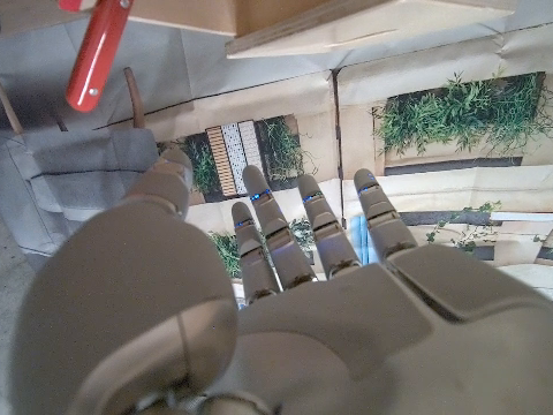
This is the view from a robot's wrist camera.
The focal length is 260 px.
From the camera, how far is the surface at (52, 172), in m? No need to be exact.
0.61 m
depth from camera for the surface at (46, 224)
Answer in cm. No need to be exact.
67 cm
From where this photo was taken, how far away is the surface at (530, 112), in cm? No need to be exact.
41 cm
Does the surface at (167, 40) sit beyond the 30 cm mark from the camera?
Yes
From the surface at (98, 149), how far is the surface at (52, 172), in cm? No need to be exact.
15 cm
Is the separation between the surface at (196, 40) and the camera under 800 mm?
Yes
